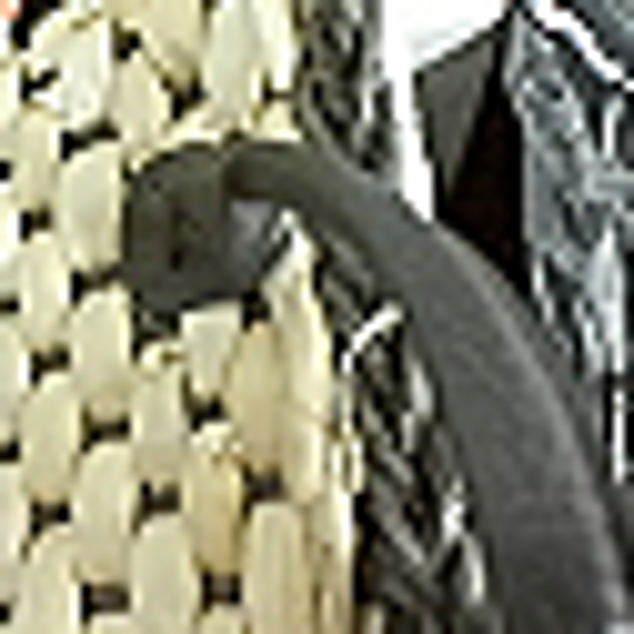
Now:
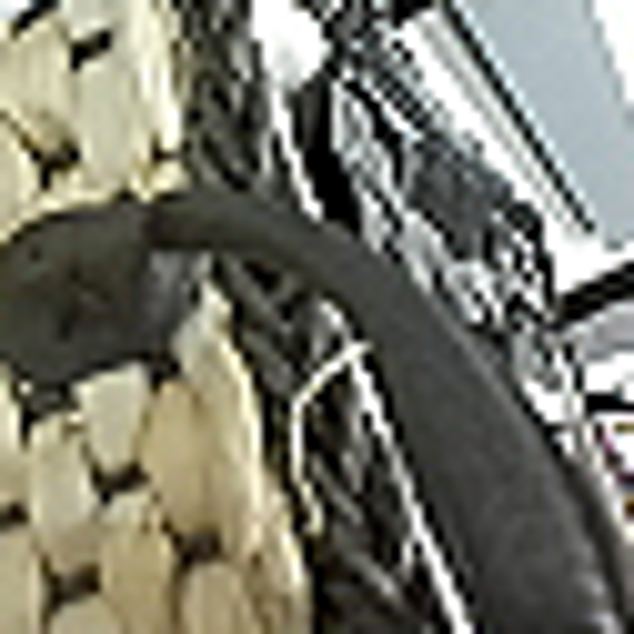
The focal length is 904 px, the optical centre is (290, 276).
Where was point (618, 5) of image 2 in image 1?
out of view
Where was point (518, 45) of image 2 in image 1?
out of view
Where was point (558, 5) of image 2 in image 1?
out of view
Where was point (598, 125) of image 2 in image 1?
out of view
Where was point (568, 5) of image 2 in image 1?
out of view
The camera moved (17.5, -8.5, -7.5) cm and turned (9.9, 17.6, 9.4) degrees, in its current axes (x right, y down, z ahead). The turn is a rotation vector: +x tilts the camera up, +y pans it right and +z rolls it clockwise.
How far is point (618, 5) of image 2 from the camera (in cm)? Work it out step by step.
Same point in image 1: out of view, so can't triangulate
Depth by eye ≈ 100.2 cm
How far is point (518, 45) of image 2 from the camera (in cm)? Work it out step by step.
Same point in image 1: out of view, so can't triangulate
Depth by eye ≈ 92.0 cm
